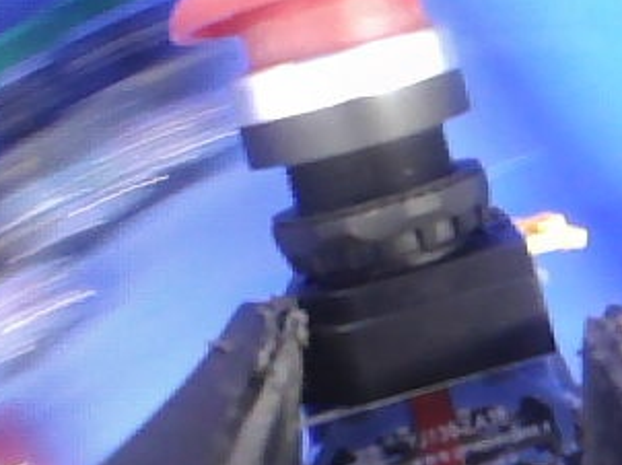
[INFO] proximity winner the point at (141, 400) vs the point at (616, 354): the point at (616, 354)
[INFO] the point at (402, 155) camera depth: 0.112 m
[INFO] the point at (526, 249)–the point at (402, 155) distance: 0.017 m
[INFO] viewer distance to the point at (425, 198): 0.111 m
